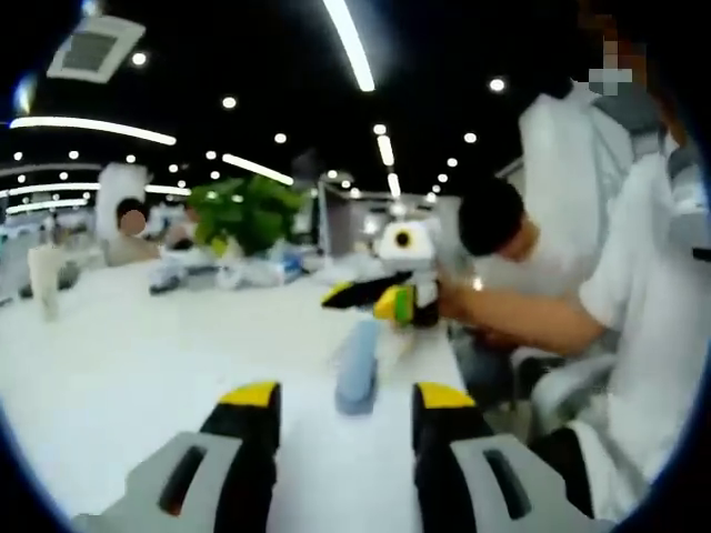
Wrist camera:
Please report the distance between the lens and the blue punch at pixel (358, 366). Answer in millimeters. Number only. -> 150
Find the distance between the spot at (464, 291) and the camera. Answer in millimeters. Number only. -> 332
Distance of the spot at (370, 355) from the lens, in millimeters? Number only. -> 159
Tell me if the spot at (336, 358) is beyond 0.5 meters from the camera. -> No.
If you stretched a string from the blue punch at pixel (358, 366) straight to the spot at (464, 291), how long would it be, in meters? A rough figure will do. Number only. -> 0.25
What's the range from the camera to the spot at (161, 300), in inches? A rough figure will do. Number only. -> 14
